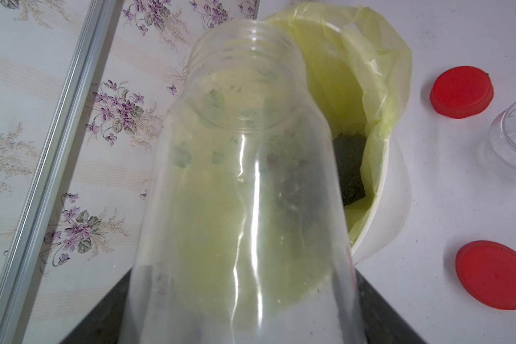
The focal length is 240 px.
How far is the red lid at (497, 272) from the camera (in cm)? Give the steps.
Physical span ≈ 7.1 cm
Edges: (479, 300), (512, 250)
Span in pixels = √((512 − 479)² + (300 − 250)²) = 60 px
Depth = focal length × physical span / span in pixels = 240 × 7.1 / 60 = 28.4 cm
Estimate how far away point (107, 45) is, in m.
0.476
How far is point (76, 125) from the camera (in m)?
0.408
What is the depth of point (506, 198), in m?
0.324
